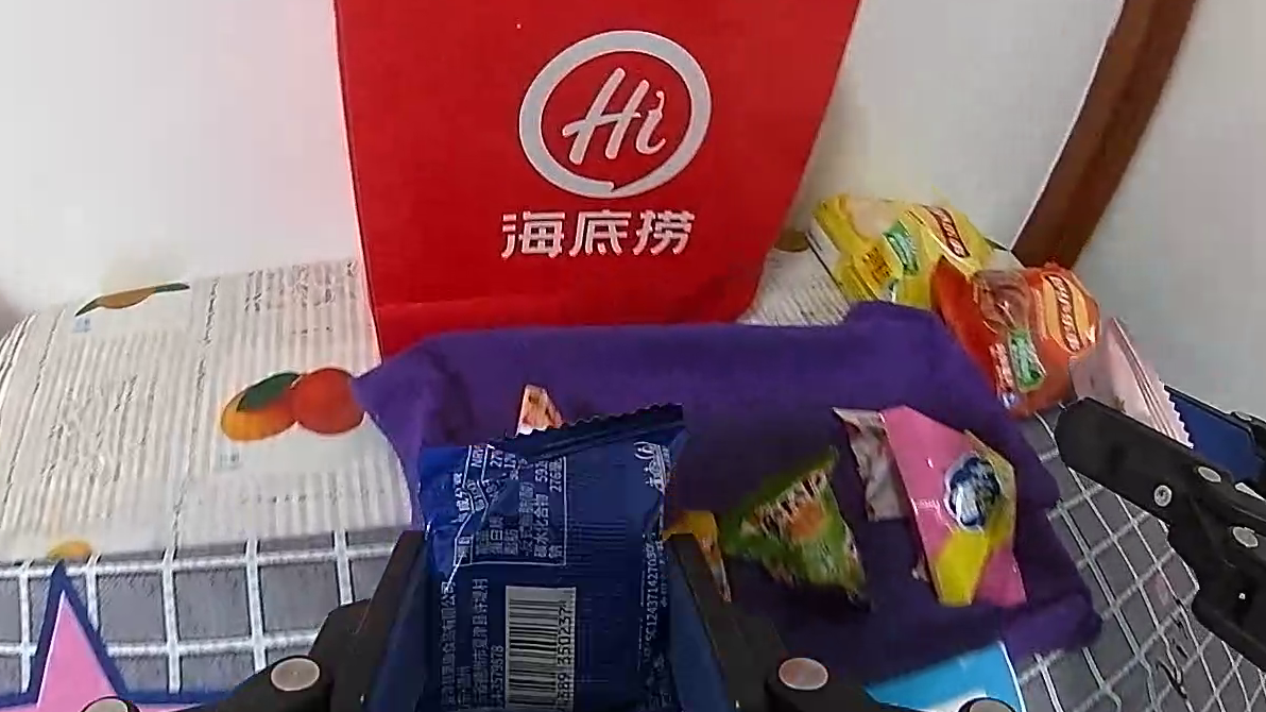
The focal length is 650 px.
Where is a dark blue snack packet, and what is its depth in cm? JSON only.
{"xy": [548, 622], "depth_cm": 10.0}
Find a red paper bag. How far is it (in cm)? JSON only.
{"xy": [589, 41], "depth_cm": 22.6}
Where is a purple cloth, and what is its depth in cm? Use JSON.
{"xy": [760, 396], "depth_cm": 35.3}
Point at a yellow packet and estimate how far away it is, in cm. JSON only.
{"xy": [878, 248], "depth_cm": 40.4}
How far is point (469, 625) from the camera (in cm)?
10.0
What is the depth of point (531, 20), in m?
0.215
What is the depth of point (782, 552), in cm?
26.9
